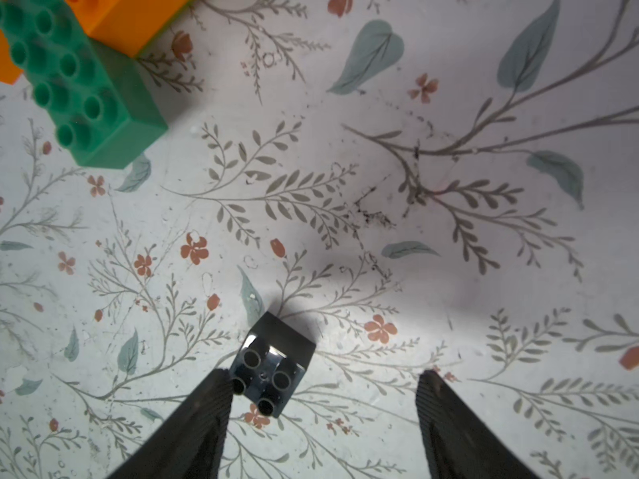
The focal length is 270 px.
[request] closer one? the surface at x=53, y=51 / the surface at x=113, y=463
[reply] The surface at x=53, y=51
[request] closer one? the surface at x=582, y=83 / the surface at x=212, y=137
[reply] The surface at x=582, y=83
[request] closer one? the surface at x=228, y=284 / the surface at x=264, y=109
[reply] The surface at x=264, y=109
[request] closer one? the small black lego brick at x=271, y=369 / the surface at x=240, y=418
[reply] The small black lego brick at x=271, y=369
